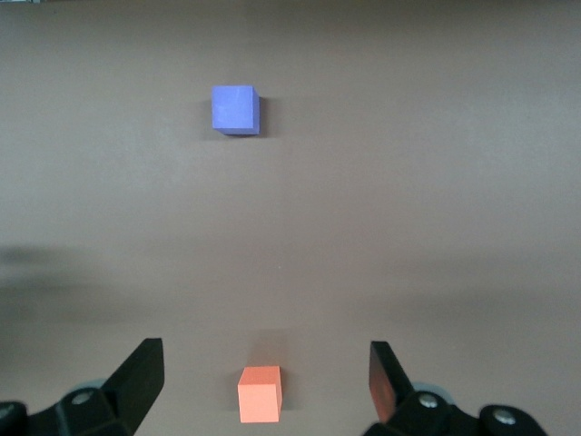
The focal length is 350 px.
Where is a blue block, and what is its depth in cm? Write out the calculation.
Pixel: (234, 102)
Edge pixels: (212, 110), (259, 110)
Size in the image = 259 − 212 = 47 px
True size ≈ 6.8 cm
Distance from the camera = focal length × true size / size in the image = 350 × 6.8 / 47 = 50.6 cm
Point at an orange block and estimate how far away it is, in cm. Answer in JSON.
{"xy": [259, 385], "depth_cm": 55.0}
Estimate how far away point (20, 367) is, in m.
0.627
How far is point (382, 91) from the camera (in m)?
0.552
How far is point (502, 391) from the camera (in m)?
0.588
